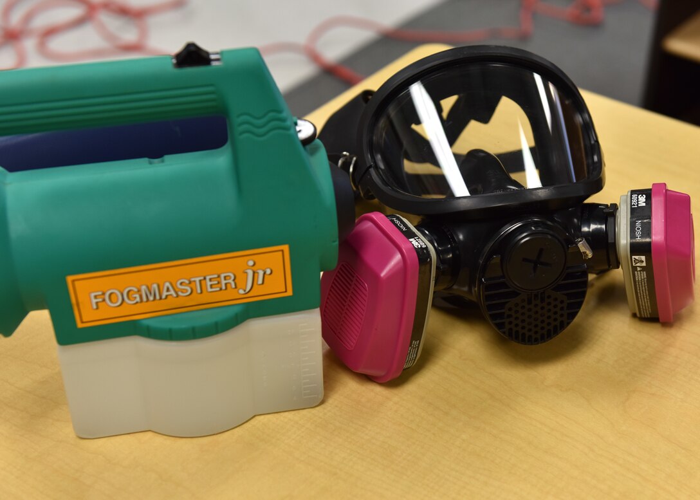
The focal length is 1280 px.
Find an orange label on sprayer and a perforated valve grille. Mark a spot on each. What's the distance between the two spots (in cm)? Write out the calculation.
Orange label on sprayer: pixel (181, 285), depth ≈ 78.7 cm
Perforated valve grille: pixel (534, 307), depth ≈ 86.6 cm
Offset in the image plane ≈ 22.9 cm
Depth offset = 86.6 - 78.7 = 7.9 cm
Distance = √(offset in the image plane² + depth offset²) = √(22.9² + 7.9²) = 24.2 cm
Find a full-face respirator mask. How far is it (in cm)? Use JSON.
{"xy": [487, 208], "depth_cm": 85.4}
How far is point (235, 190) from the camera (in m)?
0.776
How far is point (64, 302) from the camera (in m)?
0.777
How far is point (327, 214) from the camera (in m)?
0.790
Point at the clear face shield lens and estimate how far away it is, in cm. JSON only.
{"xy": [479, 134], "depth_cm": 92.3}
